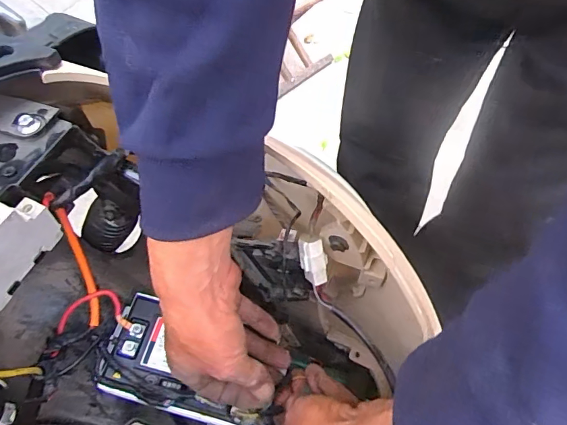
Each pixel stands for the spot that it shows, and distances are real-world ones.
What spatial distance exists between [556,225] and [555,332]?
0.039m

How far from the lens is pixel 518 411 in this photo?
0.176 meters

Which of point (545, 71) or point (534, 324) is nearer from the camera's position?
point (534, 324)

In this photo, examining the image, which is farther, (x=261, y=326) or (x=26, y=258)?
(x=261, y=326)

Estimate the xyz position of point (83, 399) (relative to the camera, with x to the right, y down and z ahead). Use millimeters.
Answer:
(-200, 182, 443)

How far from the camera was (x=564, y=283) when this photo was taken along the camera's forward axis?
0.552 ft

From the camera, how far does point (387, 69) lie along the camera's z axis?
51.8 cm

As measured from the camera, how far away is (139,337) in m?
0.409

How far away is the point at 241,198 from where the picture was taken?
27.5cm

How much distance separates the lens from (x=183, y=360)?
12.25 inches

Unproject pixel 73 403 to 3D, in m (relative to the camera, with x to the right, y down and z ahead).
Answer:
(-0.211, 0.187, 0.444)

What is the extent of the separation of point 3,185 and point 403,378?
279 mm

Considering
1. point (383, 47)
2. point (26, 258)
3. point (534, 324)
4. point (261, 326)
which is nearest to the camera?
point (534, 324)

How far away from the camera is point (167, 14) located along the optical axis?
0.607ft

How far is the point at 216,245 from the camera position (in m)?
0.289

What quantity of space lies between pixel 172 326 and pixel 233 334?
0.142 ft

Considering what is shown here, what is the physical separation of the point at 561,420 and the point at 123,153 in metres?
0.323

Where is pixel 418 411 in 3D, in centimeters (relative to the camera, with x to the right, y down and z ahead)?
(6.4, 9.4, 22.7)

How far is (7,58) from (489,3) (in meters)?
0.414

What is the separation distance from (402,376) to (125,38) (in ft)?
0.749

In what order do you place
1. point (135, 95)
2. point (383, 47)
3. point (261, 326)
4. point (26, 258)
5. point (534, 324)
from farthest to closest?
1. point (383, 47)
2. point (261, 326)
3. point (26, 258)
4. point (135, 95)
5. point (534, 324)

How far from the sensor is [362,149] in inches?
23.23

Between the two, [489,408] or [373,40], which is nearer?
[489,408]
